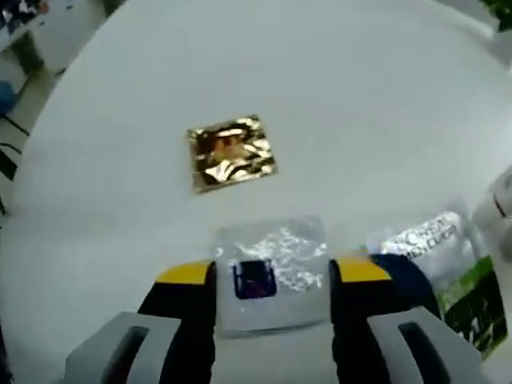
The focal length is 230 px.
teleop here, will the gold sachet at pixel (231, 152) fit between the pads at 10 cm open? yes
Which of these two is further from the camera: the white table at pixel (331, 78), the dark green sachet at pixel (447, 277)? the white table
